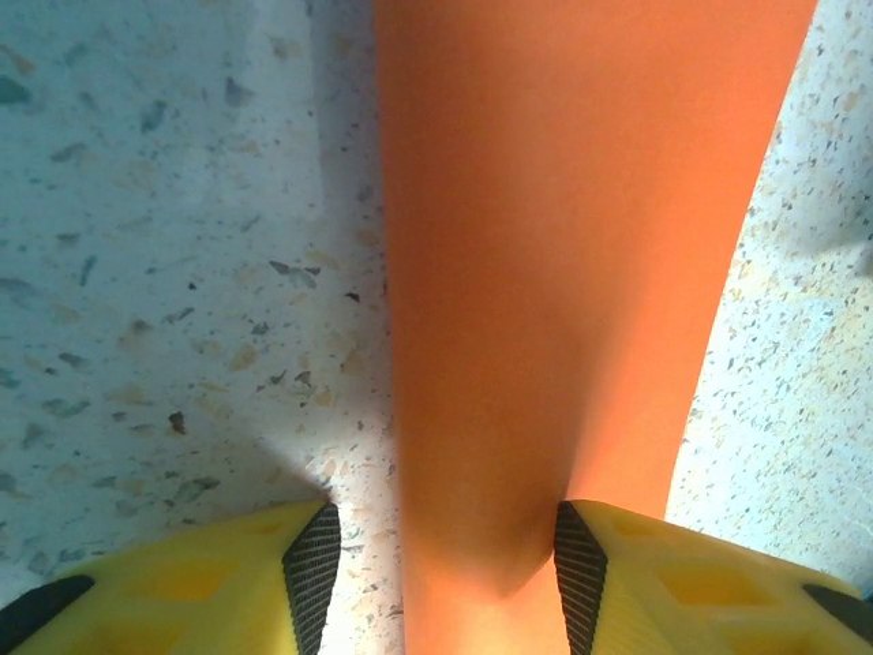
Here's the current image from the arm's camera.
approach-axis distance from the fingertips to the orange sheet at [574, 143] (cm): 1.3
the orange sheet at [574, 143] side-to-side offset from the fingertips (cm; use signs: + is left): -1.8
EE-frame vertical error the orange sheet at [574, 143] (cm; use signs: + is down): -6.2
